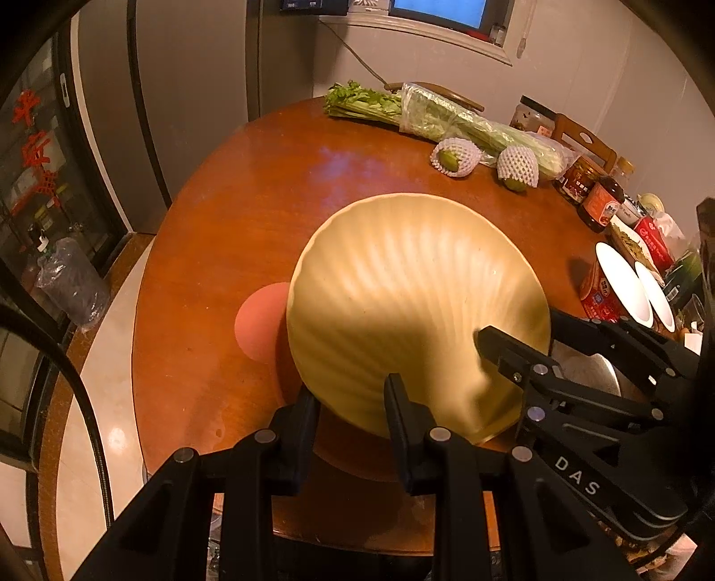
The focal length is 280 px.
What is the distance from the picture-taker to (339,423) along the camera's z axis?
0.14 meters

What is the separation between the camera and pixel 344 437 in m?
0.14

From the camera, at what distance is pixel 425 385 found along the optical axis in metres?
0.14

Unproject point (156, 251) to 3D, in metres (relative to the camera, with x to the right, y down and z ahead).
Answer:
(-0.171, -0.052, 0.187)

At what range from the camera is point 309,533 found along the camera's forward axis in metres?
0.10

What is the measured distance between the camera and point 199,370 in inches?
5.64

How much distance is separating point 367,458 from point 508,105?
60.98 inches

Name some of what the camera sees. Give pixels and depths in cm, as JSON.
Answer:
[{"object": "pink disc", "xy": [259, 322], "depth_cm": 16.6}, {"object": "large cream plate", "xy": [416, 309], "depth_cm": 15.6}, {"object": "round wooden table", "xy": [250, 192], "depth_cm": 23.8}]

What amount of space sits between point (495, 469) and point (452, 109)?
1.376 ft

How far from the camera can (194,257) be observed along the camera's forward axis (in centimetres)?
18.8

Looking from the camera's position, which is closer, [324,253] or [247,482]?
[247,482]

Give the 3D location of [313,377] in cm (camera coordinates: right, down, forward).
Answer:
(-1.7, 2.7, 11.0)

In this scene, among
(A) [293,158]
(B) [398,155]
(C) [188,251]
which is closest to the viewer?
(C) [188,251]

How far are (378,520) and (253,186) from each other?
294 millimetres

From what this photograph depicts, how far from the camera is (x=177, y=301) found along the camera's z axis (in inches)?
6.51

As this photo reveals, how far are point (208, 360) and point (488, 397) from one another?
0.17 metres

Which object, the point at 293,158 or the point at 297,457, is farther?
the point at 293,158

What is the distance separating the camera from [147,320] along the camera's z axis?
0.15 metres
